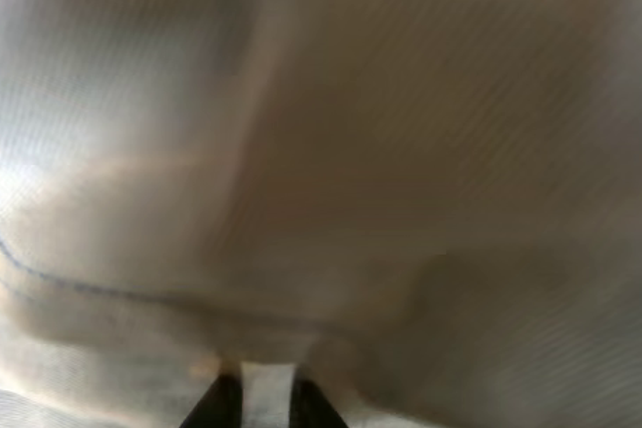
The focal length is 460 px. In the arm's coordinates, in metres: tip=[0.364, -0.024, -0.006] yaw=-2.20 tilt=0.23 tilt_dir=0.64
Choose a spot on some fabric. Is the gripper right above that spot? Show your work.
Fabric: pixel (379, 154)
Where the gripper would land: (265, 399)
Gap right in the image ≈ 0.018 m
Gap up in the image ≈ 0.052 m
Image right, in the arm's axes = (cos(yaw), sin(yaw)) = (cos(-2.20), sin(-2.20)) = (-0.589, -0.808)
Image up, in the arm's axes = (-sin(yaw), cos(yaw)) = (0.808, -0.589)
Move = gap right · image right + gap up · image up = 0.018 · (-0.589, -0.808) + 0.052 · (0.808, -0.589) = (0.031, -0.045) m
New position = tip + move = (0.364, -0.024) + (0.031, -0.045) = (0.395, -0.069) m
Length of the move = √(0.031² + (-0.045)²) = 0.055 m
Lined up (within 0.02 m)? 0.055 ≥ 0.02, so no
